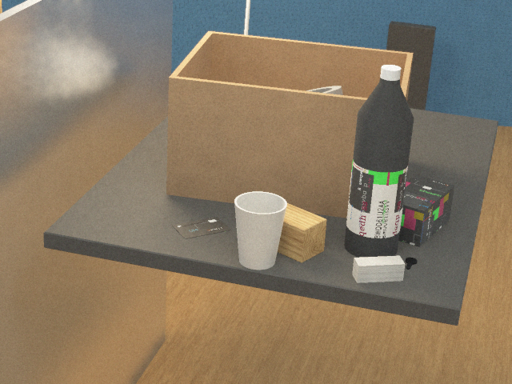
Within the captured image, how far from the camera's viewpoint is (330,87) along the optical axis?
77.06 inches

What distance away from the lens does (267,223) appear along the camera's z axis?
5.260 ft

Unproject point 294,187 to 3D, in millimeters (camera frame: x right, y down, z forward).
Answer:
(68, -8, 1829)

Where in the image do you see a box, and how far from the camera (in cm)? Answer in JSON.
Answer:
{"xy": [424, 209], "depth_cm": 172.4}

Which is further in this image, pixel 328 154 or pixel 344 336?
pixel 344 336

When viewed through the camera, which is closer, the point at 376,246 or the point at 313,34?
the point at 376,246

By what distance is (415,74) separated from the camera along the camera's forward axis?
4.072m

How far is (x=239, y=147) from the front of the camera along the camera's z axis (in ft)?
5.963

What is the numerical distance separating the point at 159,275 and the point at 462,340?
87.1cm

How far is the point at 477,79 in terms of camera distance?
14.436 feet

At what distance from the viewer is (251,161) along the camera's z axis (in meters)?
1.824

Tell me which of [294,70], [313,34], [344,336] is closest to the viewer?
[294,70]

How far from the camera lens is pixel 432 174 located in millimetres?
2033

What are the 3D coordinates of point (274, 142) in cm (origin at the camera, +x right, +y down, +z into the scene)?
(3.1, -8.6, 180.1)

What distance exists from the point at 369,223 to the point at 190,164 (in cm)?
35.9

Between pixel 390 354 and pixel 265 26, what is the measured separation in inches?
75.41

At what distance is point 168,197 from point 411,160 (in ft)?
1.705

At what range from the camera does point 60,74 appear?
1907 mm

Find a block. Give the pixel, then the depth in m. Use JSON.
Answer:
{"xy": [378, 269], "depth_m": 1.623}
